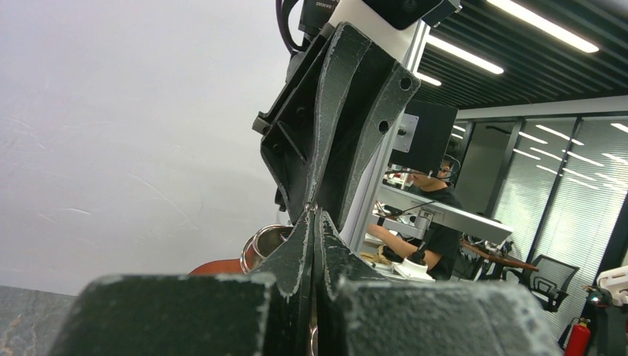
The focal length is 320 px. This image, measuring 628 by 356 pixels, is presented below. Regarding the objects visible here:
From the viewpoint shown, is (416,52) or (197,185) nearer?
(197,185)

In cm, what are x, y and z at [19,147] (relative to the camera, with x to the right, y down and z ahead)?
(-63.0, -6.6, 66.6)

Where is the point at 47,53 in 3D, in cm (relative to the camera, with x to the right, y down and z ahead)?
(-56.0, -25.8, 65.3)

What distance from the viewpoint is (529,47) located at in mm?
3168

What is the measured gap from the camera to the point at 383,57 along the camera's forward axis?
8.13 inches

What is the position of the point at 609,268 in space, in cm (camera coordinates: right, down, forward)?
(290.0, 89.3, 316.8)

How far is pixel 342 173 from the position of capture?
0.623 ft

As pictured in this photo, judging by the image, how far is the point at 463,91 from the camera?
4554 mm

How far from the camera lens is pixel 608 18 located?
2534 mm

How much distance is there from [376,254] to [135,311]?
1621 mm

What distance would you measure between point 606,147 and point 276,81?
14.633 ft

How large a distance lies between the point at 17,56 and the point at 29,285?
48.9 centimetres

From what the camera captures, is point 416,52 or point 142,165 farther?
point 416,52

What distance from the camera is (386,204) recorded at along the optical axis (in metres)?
1.034

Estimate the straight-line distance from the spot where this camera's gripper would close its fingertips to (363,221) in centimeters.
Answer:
70.9

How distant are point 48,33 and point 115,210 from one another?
0.388 meters

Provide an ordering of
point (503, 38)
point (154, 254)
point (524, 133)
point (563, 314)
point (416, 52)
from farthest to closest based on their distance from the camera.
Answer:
1. point (524, 133)
2. point (563, 314)
3. point (503, 38)
4. point (416, 52)
5. point (154, 254)

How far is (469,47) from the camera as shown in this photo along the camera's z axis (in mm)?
3494

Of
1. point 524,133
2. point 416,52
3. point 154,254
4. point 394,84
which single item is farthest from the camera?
point 524,133

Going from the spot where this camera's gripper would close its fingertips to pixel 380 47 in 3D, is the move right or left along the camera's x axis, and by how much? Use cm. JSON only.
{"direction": "right", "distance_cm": 4.1}

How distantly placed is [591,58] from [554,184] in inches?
61.58

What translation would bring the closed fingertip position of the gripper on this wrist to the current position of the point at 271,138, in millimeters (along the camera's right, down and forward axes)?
(-31, -46, 70)

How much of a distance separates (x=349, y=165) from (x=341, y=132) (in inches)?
0.99

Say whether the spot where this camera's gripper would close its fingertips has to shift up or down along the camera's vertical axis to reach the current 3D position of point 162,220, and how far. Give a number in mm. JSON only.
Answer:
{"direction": "down", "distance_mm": 80}

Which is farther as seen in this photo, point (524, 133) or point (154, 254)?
point (524, 133)

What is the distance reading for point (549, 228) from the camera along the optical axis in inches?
152.09

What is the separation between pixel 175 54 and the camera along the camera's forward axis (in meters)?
0.707
